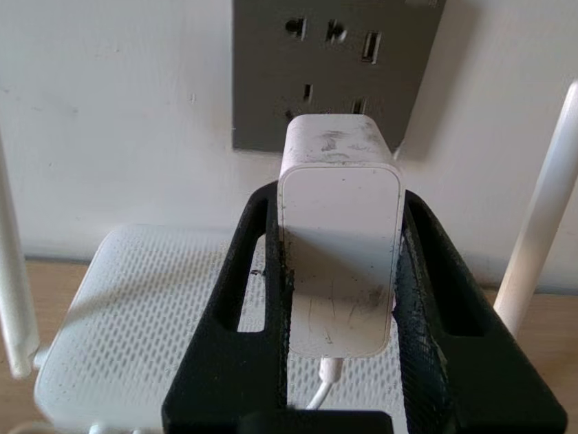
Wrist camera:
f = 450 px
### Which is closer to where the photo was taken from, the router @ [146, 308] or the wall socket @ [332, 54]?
The wall socket.

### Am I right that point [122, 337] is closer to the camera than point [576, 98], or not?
No.

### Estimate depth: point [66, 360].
9 in.

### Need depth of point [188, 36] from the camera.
8 in.

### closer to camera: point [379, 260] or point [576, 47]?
Point [379, 260].

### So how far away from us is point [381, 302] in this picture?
5 in.

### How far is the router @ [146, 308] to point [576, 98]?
9 in.

